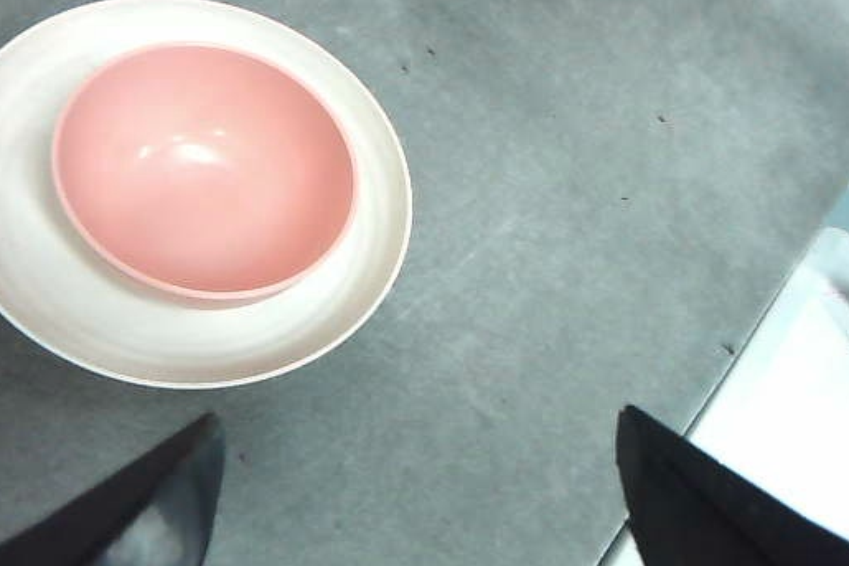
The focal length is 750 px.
Relative to the jaws, the side-to-side position of the white plate at (x=0, y=253) is 6 inches left.
